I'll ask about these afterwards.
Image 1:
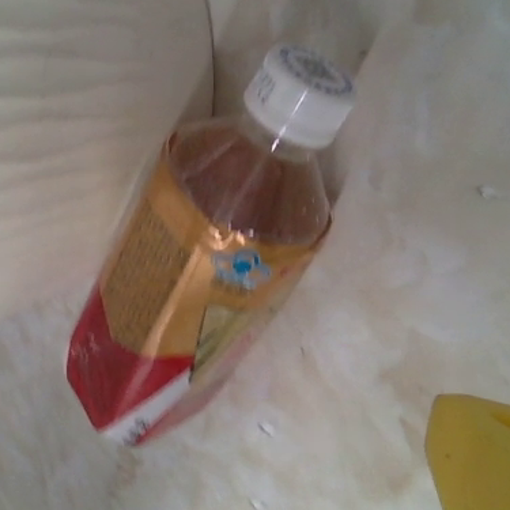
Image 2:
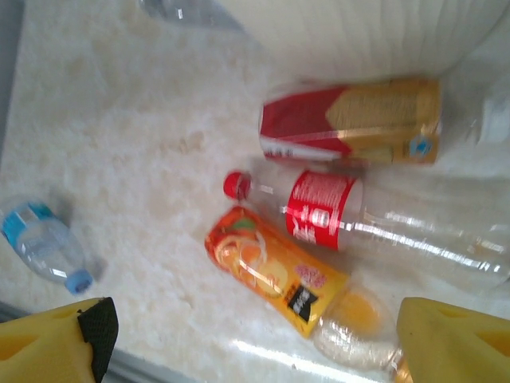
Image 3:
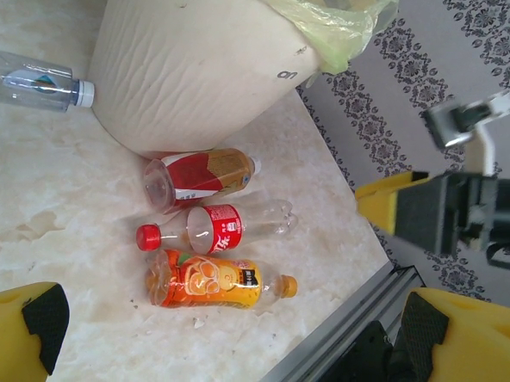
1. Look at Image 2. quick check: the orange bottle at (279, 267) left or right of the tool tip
right
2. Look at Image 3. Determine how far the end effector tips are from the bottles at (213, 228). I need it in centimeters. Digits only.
32.2
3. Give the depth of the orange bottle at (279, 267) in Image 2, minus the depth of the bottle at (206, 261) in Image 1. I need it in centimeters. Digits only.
9.2
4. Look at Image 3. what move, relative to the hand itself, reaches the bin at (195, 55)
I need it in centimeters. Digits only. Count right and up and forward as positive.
(-3.5, 3.8, 25.5)
